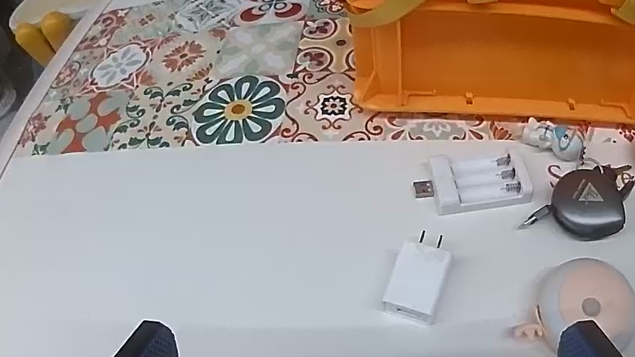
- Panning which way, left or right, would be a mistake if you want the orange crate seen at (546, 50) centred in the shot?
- Left.
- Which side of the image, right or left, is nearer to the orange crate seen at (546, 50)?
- Right.
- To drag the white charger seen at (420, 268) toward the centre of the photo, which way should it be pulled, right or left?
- Left.
